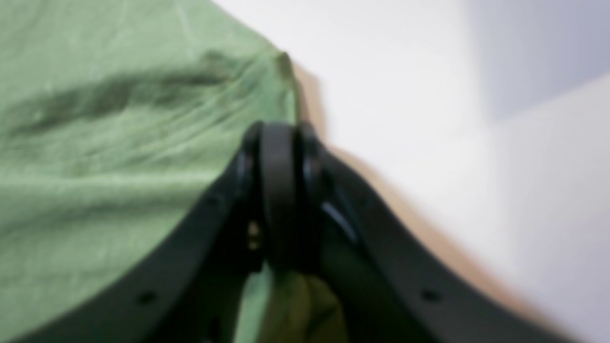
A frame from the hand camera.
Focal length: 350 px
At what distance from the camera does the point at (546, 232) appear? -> 110 mm
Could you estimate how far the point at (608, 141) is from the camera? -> 117 mm
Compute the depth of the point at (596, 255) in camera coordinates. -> 107 mm
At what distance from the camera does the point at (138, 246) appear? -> 124 mm
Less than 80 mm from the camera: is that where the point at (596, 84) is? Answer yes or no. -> No
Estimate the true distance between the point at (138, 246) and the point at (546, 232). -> 134 mm
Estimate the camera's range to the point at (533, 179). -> 114 mm
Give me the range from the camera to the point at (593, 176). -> 114 mm
